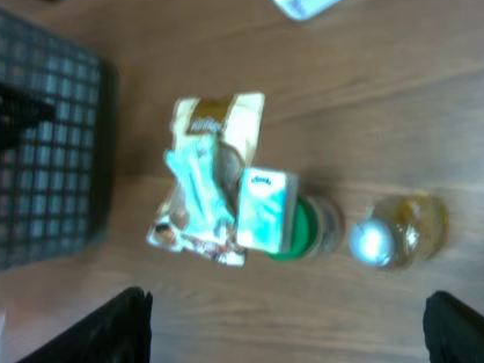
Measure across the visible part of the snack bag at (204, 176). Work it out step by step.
Physical size ≈ 21.5 cm
Opposite edges: (195, 252), (214, 99)
Apparent size = √((214 - 195)² + (252 - 99)²) = 154 px
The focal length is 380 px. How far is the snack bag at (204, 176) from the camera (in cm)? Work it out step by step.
Depth = focal length · physical size / apparent size = 380 · 21.5 / 154 = 53.1 cm
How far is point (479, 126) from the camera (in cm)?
36.4
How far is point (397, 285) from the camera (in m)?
0.394
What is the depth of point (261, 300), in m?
0.482
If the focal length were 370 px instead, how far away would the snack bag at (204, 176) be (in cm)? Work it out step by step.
Depth = focal length · physical size / apparent size = 370 · 21.5 / 154 = 51.7 cm
